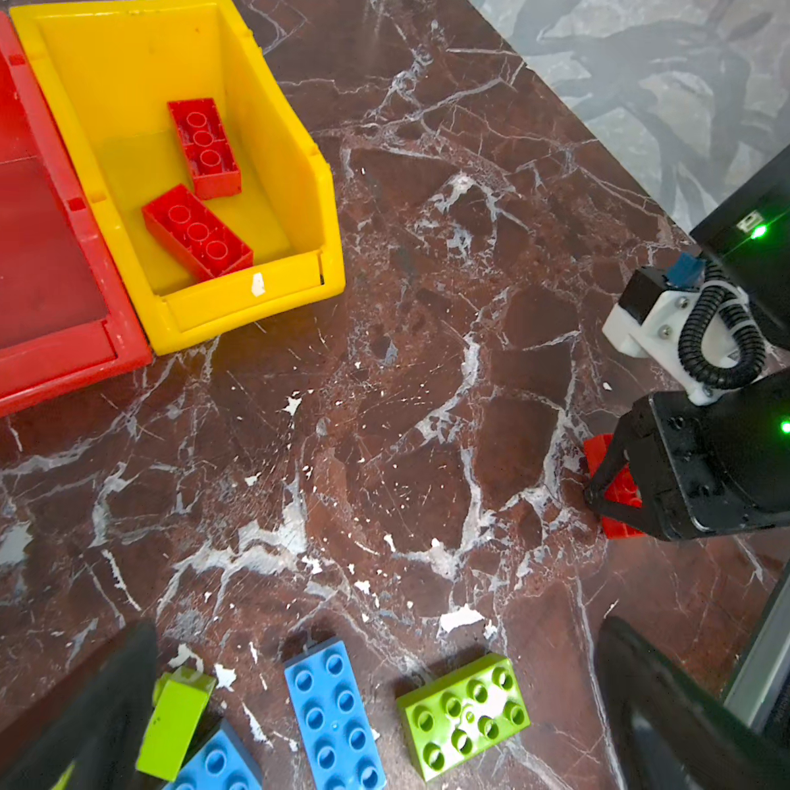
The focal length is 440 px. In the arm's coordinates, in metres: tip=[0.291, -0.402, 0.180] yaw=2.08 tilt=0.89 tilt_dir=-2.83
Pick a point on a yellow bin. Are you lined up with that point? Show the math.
Yellow bin: pixel (120, 58)
Going straight down, the gripper lands at: (299, 616)
Offset right in the picture: about -0.130 m
Offset up in the picture: about 0.292 m
Picture right, in the arm's axes = (cos(yaw), sin(yaw)) = (cos(2.08), sin(2.08)) = (-0.487, 0.873)
Picture up, in the arm's axes = (-sin(yaw), cos(yaw)) = (-0.873, -0.487)
Move = offset right * picture right + offset up * picture up = -0.130 * (-0.487, 0.873) + 0.292 * (-0.873, -0.487) = (-0.192, -0.256) m
Goal = tip + move = (0.291, -0.402) + (-0.192, -0.256) = (0.099, -0.658) m
Length of the move = sqrt((-0.192)^2 + (-0.256)^2) = 0.320 m
Lined up (within 0.02 m)? 0.320 >= 0.02, so no
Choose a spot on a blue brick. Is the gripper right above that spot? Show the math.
Blue brick: pixel (340, 744)
Going straight down, the gripper lands at: (299, 616)
Offset right in the picture: about 0.021 m
Offset up in the picture: about -0.052 m
Picture right, in the arm's axes = (cos(yaw), sin(yaw)) = (cos(2.08), sin(2.08)) = (-0.487, 0.873)
Picture up, in the arm's axes = (-sin(yaw), cos(yaw)) = (-0.873, -0.487)
Move = offset right * picture right + offset up * picture up = 0.021 * (-0.487, 0.873) + (-0.052) * (-0.873, -0.487) = (0.035, 0.044) m
Goal = tip + move = (0.291, -0.402) + (0.035, 0.044) = (0.326, -0.358) m
Length of the move = sqrt(0.035^2 + 0.044^2) = 0.056 m
Lined up (within 0.02 m)? 0.056 >= 0.02, so no
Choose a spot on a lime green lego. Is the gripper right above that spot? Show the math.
Lime green lego: pixel (467, 711)
Going straight down, the gripper lands at: (299, 616)
Offset right in the picture: about 0.087 m
Offset up in the picture: about -0.043 m
Picture right, in the arm's axes = (cos(yaw), sin(yaw)) = (cos(2.08), sin(2.08)) = (-0.487, 0.873)
Picture up, in the arm's axes = (-sin(yaw), cos(yaw)) = (-0.873, -0.487)
Move = offset right * picture right + offset up * picture up = 0.087 * (-0.487, 0.873) + (-0.043) * (-0.873, -0.487) = (-0.005, 0.097) m
Goal = tip + move = (0.291, -0.402) + (-0.005, 0.097) = (0.286, -0.305) m
Length of the move = sqrt((-0.005)^2 + 0.097^2) = 0.097 m
Lined up (within 0.02 m)? 0.097 >= 0.02, so no
